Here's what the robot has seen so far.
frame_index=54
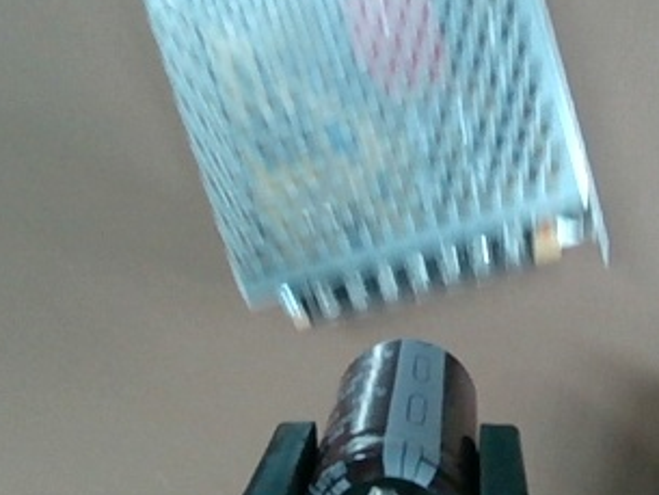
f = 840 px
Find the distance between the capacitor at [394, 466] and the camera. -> 13.7 cm.
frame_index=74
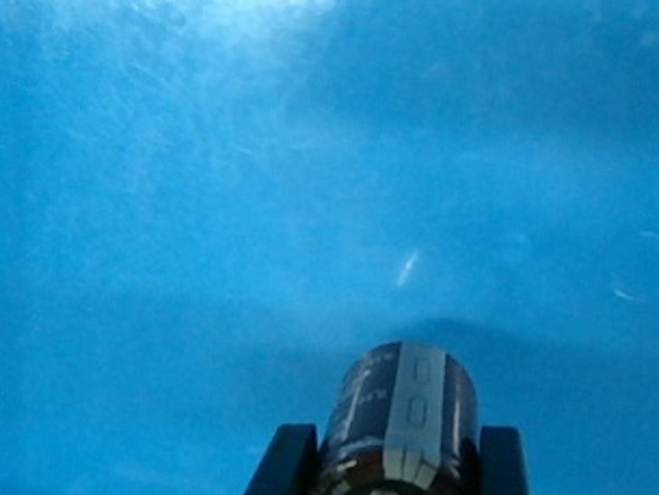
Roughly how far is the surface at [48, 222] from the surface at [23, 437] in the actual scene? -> 5.6 cm.
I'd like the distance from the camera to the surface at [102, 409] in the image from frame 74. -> 21.6 cm.
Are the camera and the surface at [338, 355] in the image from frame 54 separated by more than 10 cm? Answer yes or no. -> Yes.
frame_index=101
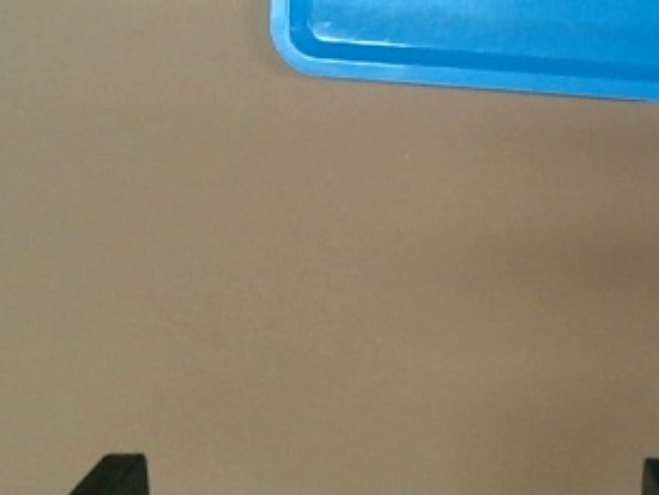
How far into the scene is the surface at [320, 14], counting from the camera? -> 63.4 cm.
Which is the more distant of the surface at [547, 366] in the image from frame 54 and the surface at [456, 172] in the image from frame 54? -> The surface at [547, 366] in the image from frame 54.
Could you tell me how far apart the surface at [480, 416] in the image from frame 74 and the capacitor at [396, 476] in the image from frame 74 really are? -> 6.7 cm.
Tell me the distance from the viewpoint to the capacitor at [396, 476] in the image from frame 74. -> 13.7 cm.
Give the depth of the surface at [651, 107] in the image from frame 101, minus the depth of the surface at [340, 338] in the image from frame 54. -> 35.1 cm.
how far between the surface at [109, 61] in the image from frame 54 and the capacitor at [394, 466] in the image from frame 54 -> 16.9 cm.
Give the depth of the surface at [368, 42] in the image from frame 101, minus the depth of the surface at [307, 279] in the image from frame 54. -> 41.3 cm.
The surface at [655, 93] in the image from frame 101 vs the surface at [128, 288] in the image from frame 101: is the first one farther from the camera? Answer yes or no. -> No.
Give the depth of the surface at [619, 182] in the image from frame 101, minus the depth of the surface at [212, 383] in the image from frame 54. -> 36.1 cm.
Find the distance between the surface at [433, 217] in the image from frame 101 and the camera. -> 66.5 cm.
